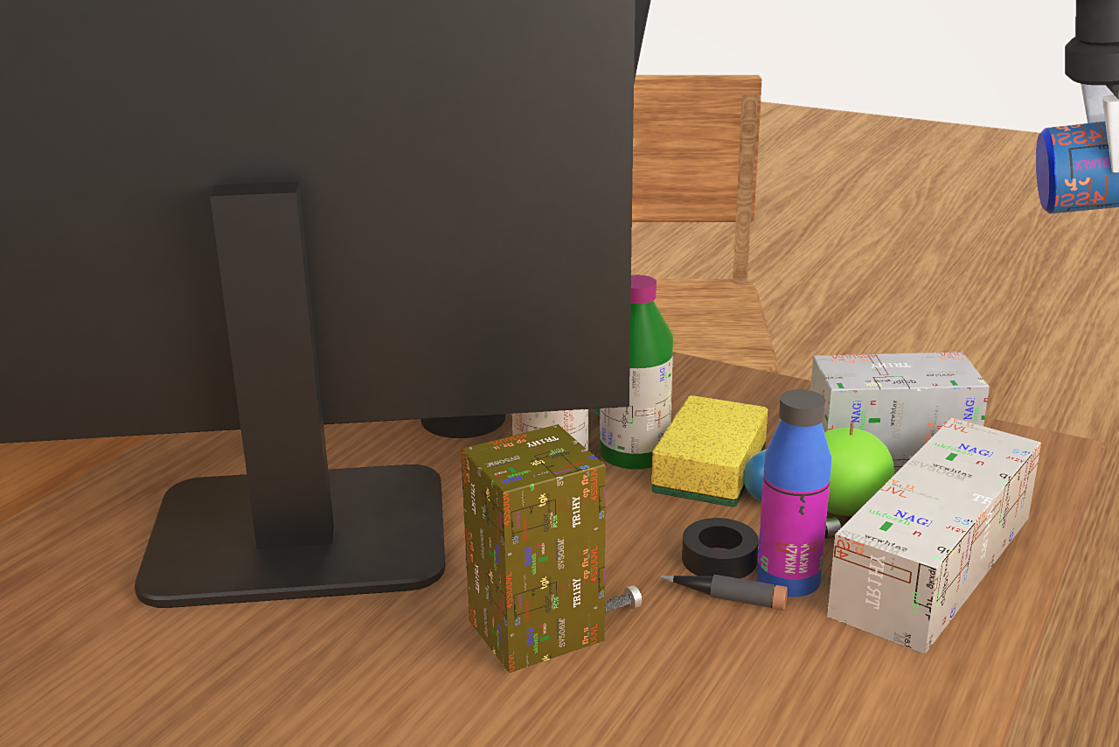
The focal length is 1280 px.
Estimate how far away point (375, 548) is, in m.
0.942
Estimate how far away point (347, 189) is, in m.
0.862
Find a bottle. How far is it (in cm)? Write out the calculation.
Location: (795, 496)
Edges: (787, 595), (803, 389)
Size in pixels = sqrt((803 - 787)^2 + (595 - 389)^2) = 207 px
True size ≈ 14.9 cm
Depth = focal length * true size / size in pixels = 1280 * 14.9 / 207 = 92.1 cm
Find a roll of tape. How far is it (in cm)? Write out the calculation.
Location: (722, 537)
Edges: (683, 544), (757, 550)
Size in pixels = sqrt((757 - 683)^2 + (550 - 544)^2) = 74 px
True size ≈ 5.3 cm
Depth = focal length * true size / size in pixels = 1280 * 5.3 / 74 = 91.7 cm
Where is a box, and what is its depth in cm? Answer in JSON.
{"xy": [932, 534], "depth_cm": 84.5}
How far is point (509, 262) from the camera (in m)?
0.897
